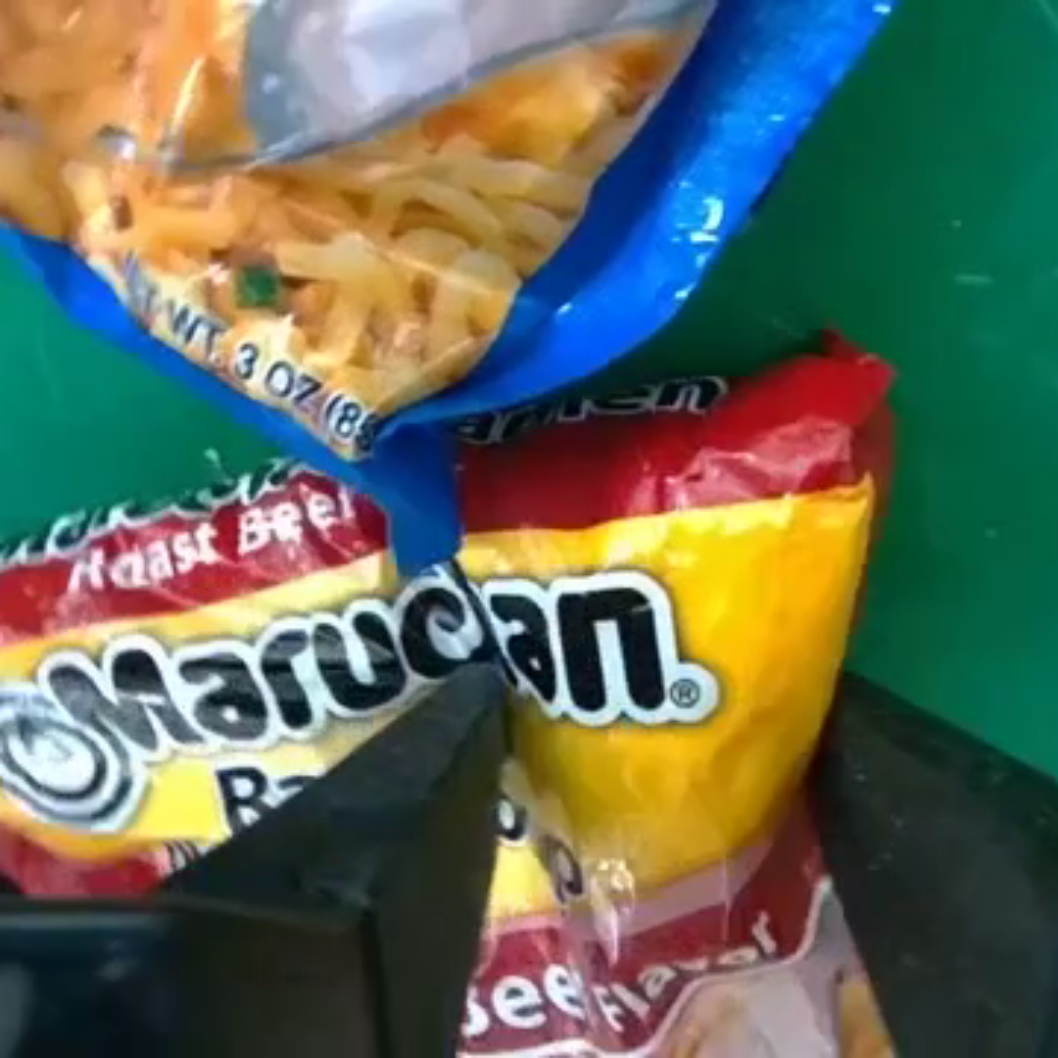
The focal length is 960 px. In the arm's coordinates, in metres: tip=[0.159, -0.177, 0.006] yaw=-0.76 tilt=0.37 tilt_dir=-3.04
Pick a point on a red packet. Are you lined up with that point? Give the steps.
Red packet: at (592, 677)
Going straight down, the gripper lands at: (657, 704)
Error right in the image ≈ -0.005 m
Error up in the image ≈ 0.016 m
Image right, in the arm's axes = (cos(yaw), sin(yaw)) = (cos(-0.76), sin(-0.76)) = (0.725, -0.689)
Image up, in the arm's axes = (-sin(yaw), cos(yaw)) = (0.689, 0.725)
Move = error right × image right + error up × image up = -0.005 × (0.725, -0.689) + 0.016 × (0.689, 0.725) = (0.007, 0.015) m
New position = tip + move = (0.159, -0.177) + (0.007, 0.015) = (0.166, -0.162) m
Distance to move = √(0.007² + 0.015²) = 0.017 m
Lined up (within 0.02 m)? 0.017 < 0.02, so yes
